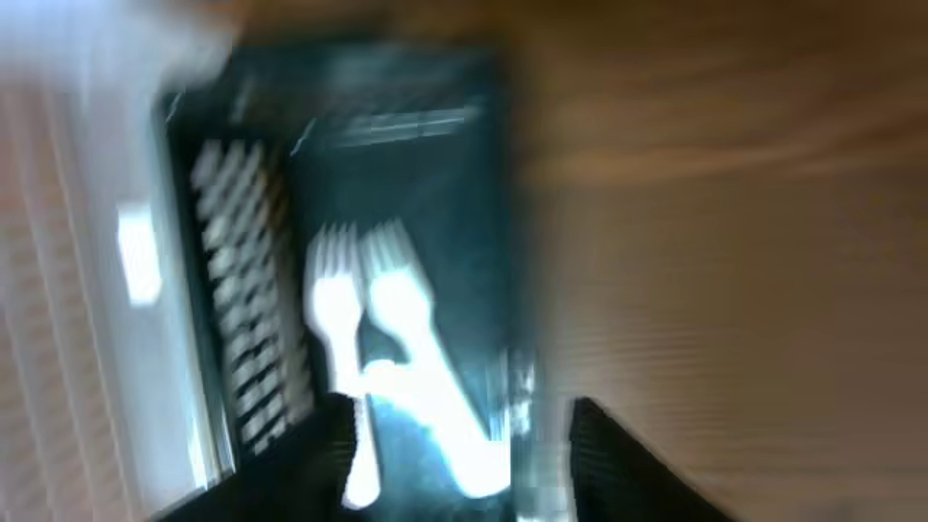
What lateral offset separates the white fork at pixel (334, 311) from the gripper's fingertips? (in inches) Digits only. Use signs: + is left.
2.7

From the tips of the fingers, how far forward along the approach axis is the white fork at pixel (334, 311)? (in inches) Digits only.
5.6

